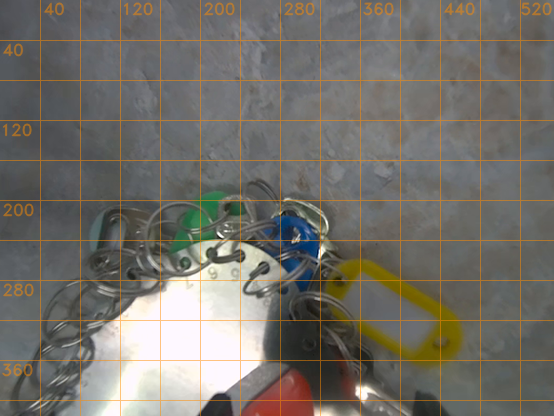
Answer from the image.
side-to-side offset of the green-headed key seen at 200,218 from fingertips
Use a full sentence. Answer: Measured sideways from the fingers, the position of the green-headed key seen at 200,218 is 4.1cm left.
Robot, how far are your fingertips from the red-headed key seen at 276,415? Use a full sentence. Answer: The separation between the fingertips and the red-headed key seen at 276,415 measures 3.6cm.
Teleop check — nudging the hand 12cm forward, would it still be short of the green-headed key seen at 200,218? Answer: No.
